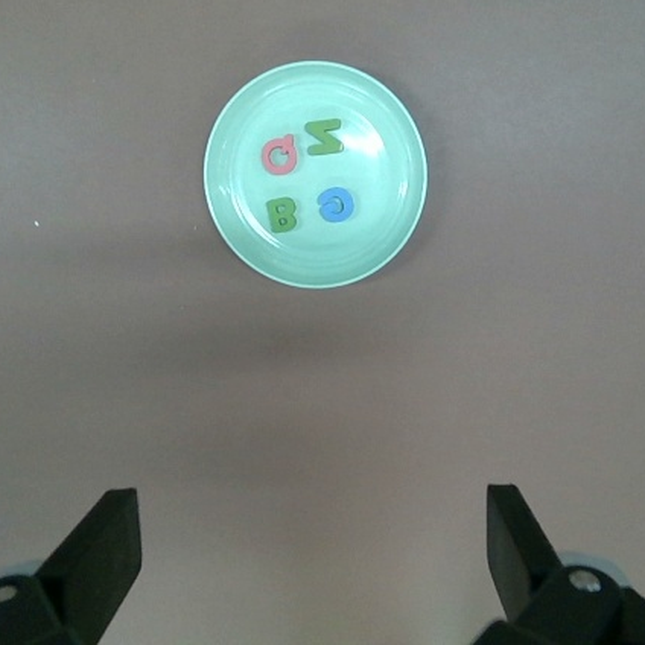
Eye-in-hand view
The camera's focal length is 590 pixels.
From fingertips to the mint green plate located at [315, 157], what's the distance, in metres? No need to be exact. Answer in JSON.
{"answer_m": 0.41}
